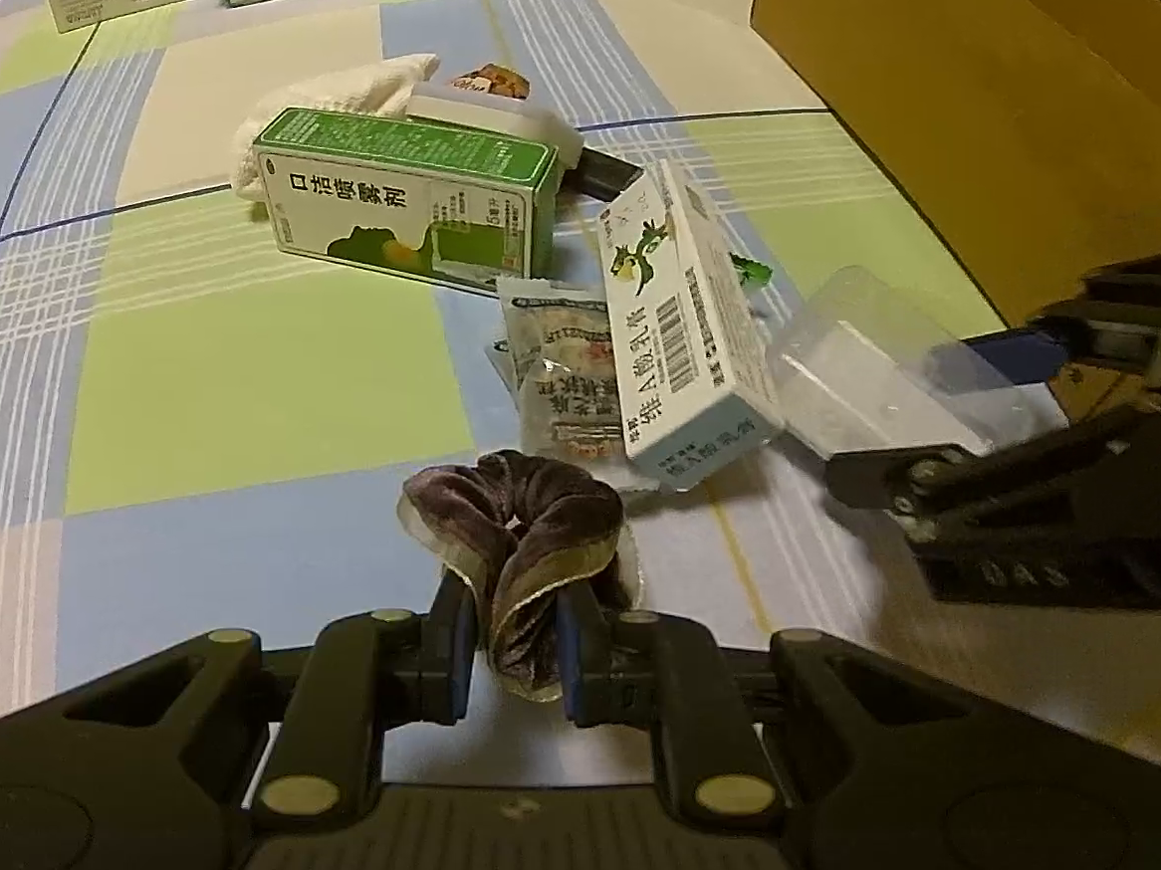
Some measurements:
Query: I need the cardboard box @ (1049, 114) at the white carton @ (685, 339). Do I move it left or right in the picture?
Result: left
Query: Should the white cloth @ (375, 88) go down or up in the frame in order to reach the brown velvet scrunchie @ (519, 524)?
Result: down
Query: Compared with the cardboard box @ (1049, 114), which side is the white cloth @ (375, 88) on in the image, left or right?
Result: left
Query: To reach the brown velvet scrunchie @ (519, 524), does the cardboard box @ (1049, 114) need to go left or right, judging by the image?
Result: left
Query: In the image, to move the brown velvet scrunchie @ (519, 524) to the white carton @ (685, 339), is the direction down or up?
Result: up
Query: Direction in the image for moving the brown velvet scrunchie @ (519, 524) to the cardboard box @ (1049, 114)? Answer up or down.
Result: up
Query: Camera-relative depth: does the white cloth @ (375, 88) move closer or farther to get to the brown velvet scrunchie @ (519, 524)?
Result: closer
